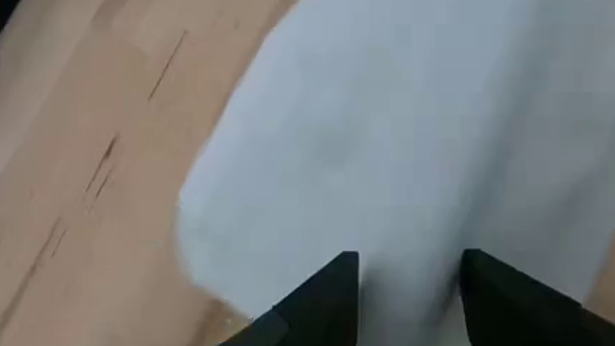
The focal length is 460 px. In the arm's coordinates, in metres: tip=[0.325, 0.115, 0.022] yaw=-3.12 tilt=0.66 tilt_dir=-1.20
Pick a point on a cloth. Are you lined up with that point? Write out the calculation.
Cloth: pixel (449, 104)
Where the gripper would land if it went straight down: (431, 282)
Error right in the image ~ 0.008 m
Error up in the image ~ 0.058 m
Image right, in the arm's axes = (cos(yaw), sin(yaw)) = (cos(-3.12), sin(-3.12)) = (-1.000, -0.022)
Image up, in the arm's axes = (-sin(yaw), cos(yaw)) = (0.022, -1.000)
Move = error right * image right + error up * image up = 0.008 * (-1.000, -0.022) + 0.058 * (0.022, -1.000) = (-0.007, -0.058) m
New position = tip + move = (0.325, 0.115) + (-0.007, -0.058) = (0.318, 0.057) m
Distance to move = sqrt((-0.007)**2 + (-0.058)**2) = 0.058 m
Lined up (within 0.02 m)? 0.058 >= 0.02, so no
